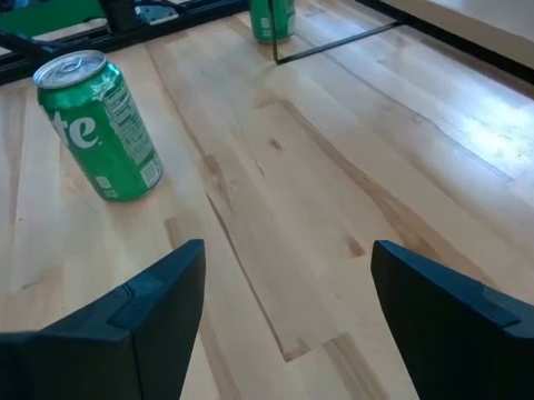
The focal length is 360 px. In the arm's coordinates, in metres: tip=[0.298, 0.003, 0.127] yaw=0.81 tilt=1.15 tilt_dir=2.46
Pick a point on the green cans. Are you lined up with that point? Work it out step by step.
Green cans: pixel (100, 127)
Going straight down, the gripper lands: below the image
Error right in the image: about -0.144 m
Error up in the image: about 0.167 m
Image right, in the arm's axes = (cos(yaw), sin(yaw)) = (cos(0.81), sin(0.81)) = (0.689, 0.724)
Image up, in the arm's axes = (-sin(yaw), cos(yaw)) = (-0.724, 0.689)
Move = error right * image right + error up * image up = -0.144 * (0.689, 0.724) + 0.167 * (-0.724, 0.689) = (-0.220, 0.011) m
Target = tip + move = (0.298, 0.003) + (-0.220, 0.011) = (0.078, 0.014) m
Distance to move = sqrt((-0.220)^2 + 0.011^2) = 0.220 m
Lined up (within 0.02 m)? 0.220 >= 0.02, so no
